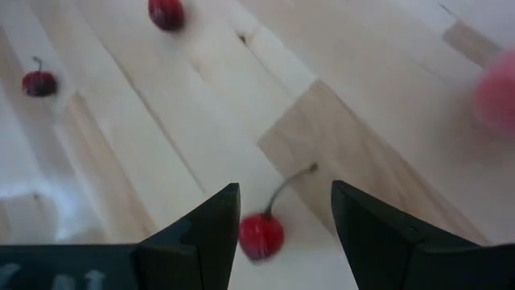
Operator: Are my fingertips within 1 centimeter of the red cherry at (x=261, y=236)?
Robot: no
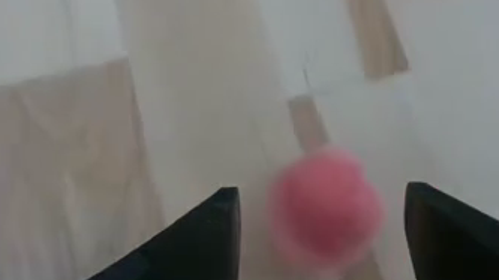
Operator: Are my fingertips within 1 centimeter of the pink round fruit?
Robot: no
